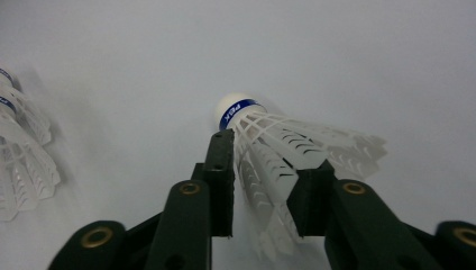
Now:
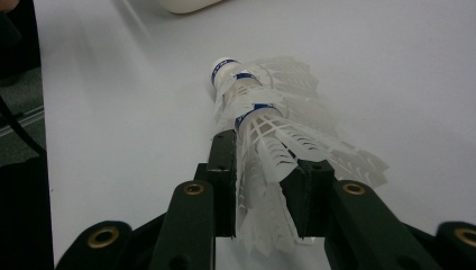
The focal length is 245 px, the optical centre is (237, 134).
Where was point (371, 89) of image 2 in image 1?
[135, 80]
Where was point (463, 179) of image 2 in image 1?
[171, 172]
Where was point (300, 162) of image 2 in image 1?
on the gripper
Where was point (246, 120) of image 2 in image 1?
moved
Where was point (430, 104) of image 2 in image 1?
[180, 92]
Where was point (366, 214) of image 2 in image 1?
on the gripper
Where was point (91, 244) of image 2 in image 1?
on the gripper
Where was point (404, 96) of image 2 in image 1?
[161, 85]
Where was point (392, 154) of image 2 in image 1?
[124, 153]
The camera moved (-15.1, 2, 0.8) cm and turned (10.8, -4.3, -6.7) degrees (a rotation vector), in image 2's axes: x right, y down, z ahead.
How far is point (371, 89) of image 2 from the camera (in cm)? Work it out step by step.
Match in image 1: (135, 80)
Lens distortion: small
Corrected for the turn = (135, 80) rotated by (-10.8, 4.3, 6.7) degrees = (162, 118)
Disparity in x = 162 - 371 = -209 px
Pixels from centre = 162 - 237 = -75 px
Depth = (focal length * move right - pixels from centre * move ahead) / disparity = (245 * (-15.1) - (-75) * 0.8) / (-209) = (-3699.5 - (-60)) / (-209) = -3639.5 / (-209) = 17.4 cm
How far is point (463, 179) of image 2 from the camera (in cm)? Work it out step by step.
Match in image 1: (171, 172)
Lens distortion: small
Corrected for the turn = (171, 172) rotated by (-10.8, 4.3, 6.7) degrees = (181, 213)
Disparity in x = 181 - 463 = -282 px
Pixels from centre = 181 - 237 = -56 px
Depth = (focal length * move right - pixels from centre * move ahead) / disparity = (245 * (-15.1) - (-56) * 0.8) / (-282) = (-3699.5 - (-44.8)) / (-282) = -3654.7 / (-282) = 13.0 cm
